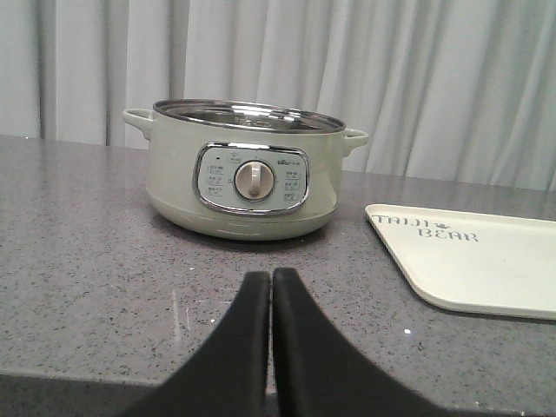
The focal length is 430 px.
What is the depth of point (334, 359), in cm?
7.4
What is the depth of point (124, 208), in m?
0.550
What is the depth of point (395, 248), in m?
0.503
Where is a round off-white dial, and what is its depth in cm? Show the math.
Pixel: (254, 180)
Edges: (234, 180), (274, 180)
Apparent span = 274 − 234 = 40 px
True span ≈ 3.9 cm
Depth = focal length × true span / apparent span = 430 × 3.9 / 40 = 41.9 cm
